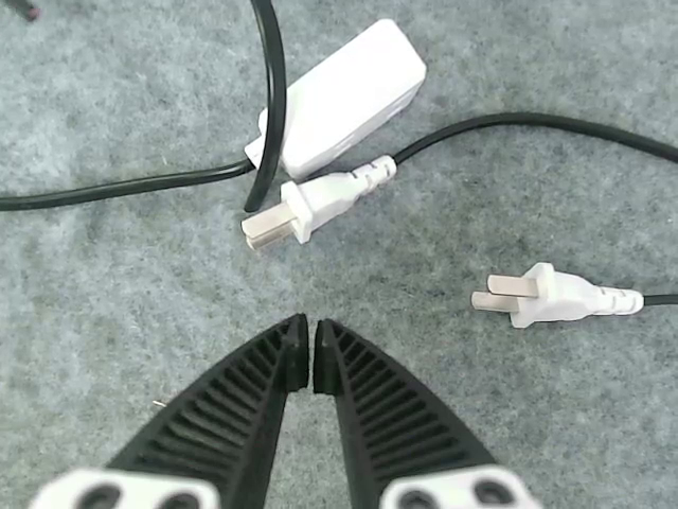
Prompt: Is the spot at column 22, row 384 at a shallower depth than the spot at column 117, row 483?
Response: Nope

Prompt: Who's closer to the camera, the spot at column 105, row 392 or the spot at column 208, row 405?
Response: The spot at column 208, row 405 is nearer.

Prompt: How far is the white plug near column 313, row 207 from where the picture was taken in metres? No need to be exact.
Response: Around 0.14 m.

Prompt: Give me the range from the camera to the spot at column 510, row 389. Give it in metres. No need to be exact.
Response: It's 0.16 m away.

Prompt: I want to know how far the spot at column 22, row 384 is from the white plug near column 313, row 207. Give it in metres. No need to be exact.
Response: Straight line: 0.11 m.

